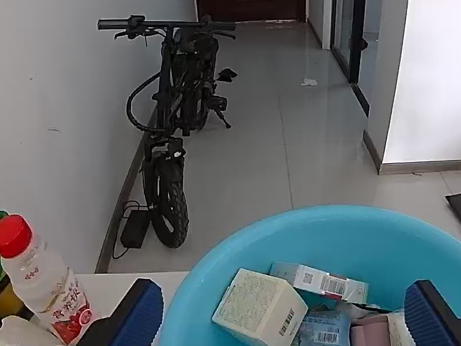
Mirror the photo across its vertical centre line. From the red-capped drink bottle @ (38, 280), which way is the pink packet @ (369, 345) now, right or left?
=> left
If this photo were rotated a quarter turn clockwise, would the pink packet @ (369, 345) end up below or above the red-capped drink bottle @ (38, 280)?
=> below
